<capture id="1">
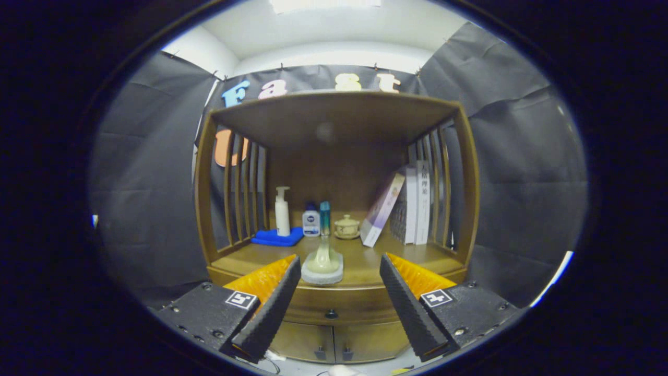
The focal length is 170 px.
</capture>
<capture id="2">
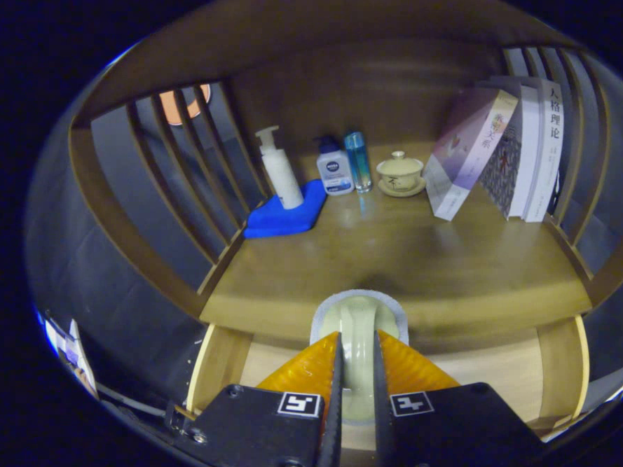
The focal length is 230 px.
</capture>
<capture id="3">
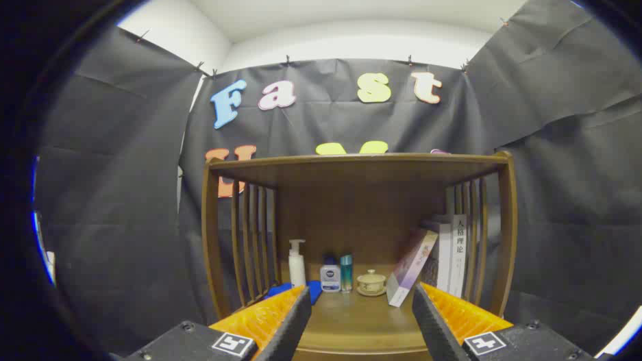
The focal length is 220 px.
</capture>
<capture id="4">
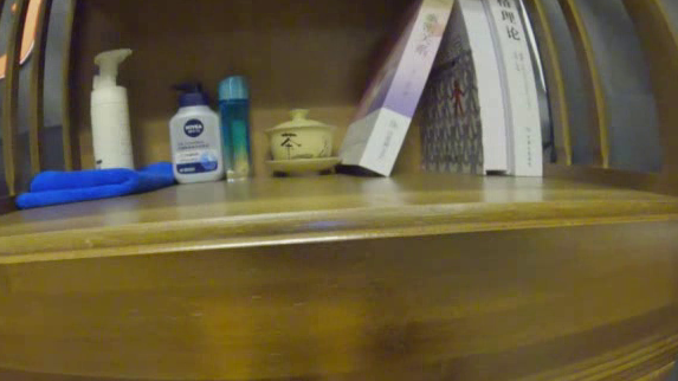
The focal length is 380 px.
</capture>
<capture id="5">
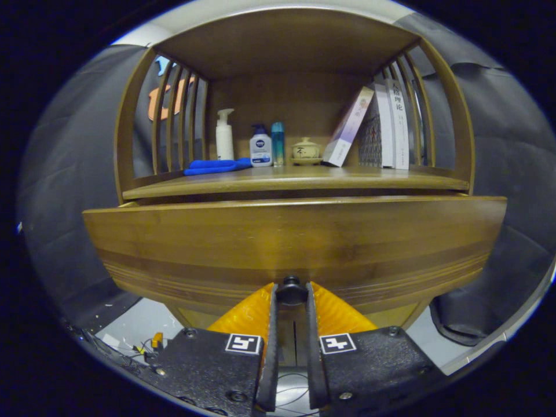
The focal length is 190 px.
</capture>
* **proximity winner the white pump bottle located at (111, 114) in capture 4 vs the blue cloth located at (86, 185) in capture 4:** The blue cloth
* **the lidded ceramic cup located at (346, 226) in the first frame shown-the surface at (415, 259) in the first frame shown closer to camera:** The surface at (415, 259) in the first frame shown
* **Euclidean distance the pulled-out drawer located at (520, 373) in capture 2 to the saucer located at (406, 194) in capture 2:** 38.6 cm
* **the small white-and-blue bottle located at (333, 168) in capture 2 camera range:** 39.4 cm
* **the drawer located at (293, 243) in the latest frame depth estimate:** 13.9 cm
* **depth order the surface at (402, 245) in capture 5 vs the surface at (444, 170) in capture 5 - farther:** The surface at (444, 170) in capture 5
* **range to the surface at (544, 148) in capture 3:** 49.7 cm
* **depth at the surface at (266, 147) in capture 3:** 112.6 cm
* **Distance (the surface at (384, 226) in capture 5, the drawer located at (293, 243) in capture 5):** 7.4 cm
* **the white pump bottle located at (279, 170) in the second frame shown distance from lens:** 38.2 cm
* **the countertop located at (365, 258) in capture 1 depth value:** 35.5 cm
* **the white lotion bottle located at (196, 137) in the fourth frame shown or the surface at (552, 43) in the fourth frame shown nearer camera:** The surface at (552, 43) in the fourth frame shown
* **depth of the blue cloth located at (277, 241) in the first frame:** 44.0 cm
